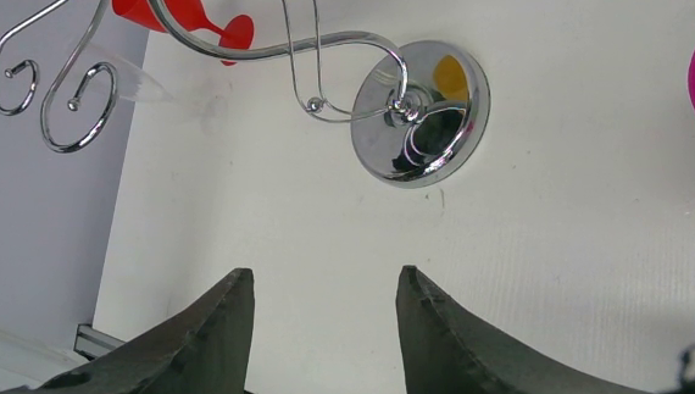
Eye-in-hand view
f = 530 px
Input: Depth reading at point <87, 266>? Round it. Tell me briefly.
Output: I'd estimate 35 in.
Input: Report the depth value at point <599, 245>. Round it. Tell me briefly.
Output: Its depth is about 16 in.
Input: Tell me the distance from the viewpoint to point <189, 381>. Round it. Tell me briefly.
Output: It's roughly 3 in from the lens.
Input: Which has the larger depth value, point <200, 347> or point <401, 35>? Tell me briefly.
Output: point <401, 35>
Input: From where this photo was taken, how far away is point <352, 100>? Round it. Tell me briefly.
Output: It's roughly 23 in from the lens.
